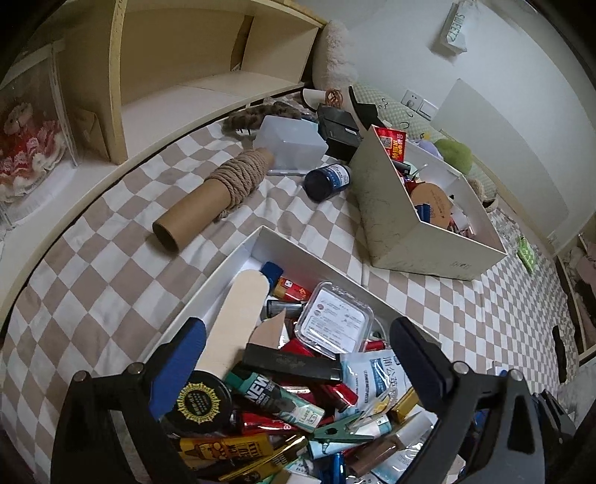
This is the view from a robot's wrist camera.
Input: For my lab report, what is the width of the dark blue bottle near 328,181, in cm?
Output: I'd say 5.0 centimetres.
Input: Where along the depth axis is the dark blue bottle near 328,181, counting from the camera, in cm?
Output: Depth: 32.9 centimetres.
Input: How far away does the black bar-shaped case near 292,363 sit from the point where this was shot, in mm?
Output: Maybe 162 millimetres.
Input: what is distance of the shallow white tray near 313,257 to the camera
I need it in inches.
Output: The depth is 9.1 inches.
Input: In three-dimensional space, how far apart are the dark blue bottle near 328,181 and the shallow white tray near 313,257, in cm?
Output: I get 15.2 centimetres.
